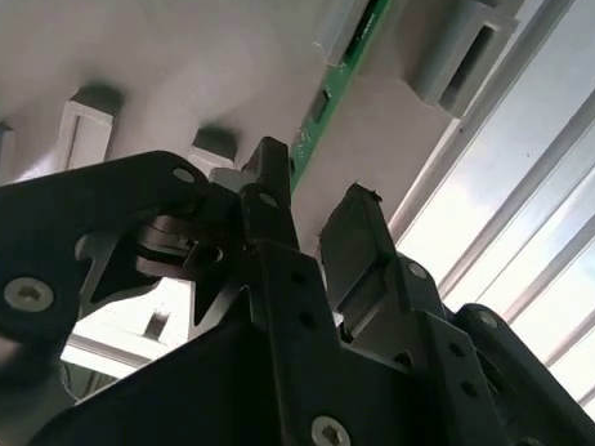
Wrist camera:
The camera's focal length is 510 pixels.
Prompt: Checking: how far is the green ram located at [334, 81] from my camera right now? Roughly is fine. Answer in a sentence.
Response: From the viewpoint of this photo, the green ram located at [334, 81] is 178mm away.

Prompt: Say which is more distant from the camera: the spot at [532, 97] or the spot at [316, 405]. Answer in a sentence.
Response: Comparing the spot at [532, 97] with the spot at [316, 405], the object at greater depth is the spot at [532, 97].

Prompt: Depth reading at the spot at [589, 106]? Roughly is fine. Answer in a sentence.
Response: The estimated depth of the spot at [589, 106] from the camera is 203mm.

Prompt: depth check: the spot at [101, 8] vs the spot at [410, 200], which is farther
Answer in a sentence.
Response: When the spot at [101, 8] and the spot at [410, 200] are compared by camera distance, the farther is the spot at [410, 200].

